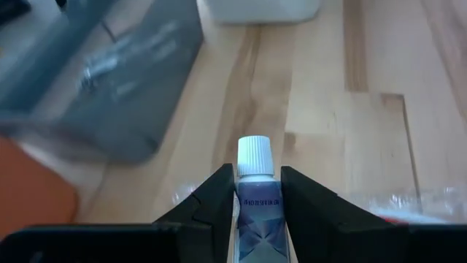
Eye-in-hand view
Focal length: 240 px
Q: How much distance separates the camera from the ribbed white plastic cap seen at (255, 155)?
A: 0.10 m
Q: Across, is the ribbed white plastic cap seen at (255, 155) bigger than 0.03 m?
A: no
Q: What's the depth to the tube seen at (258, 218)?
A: 0.09 m
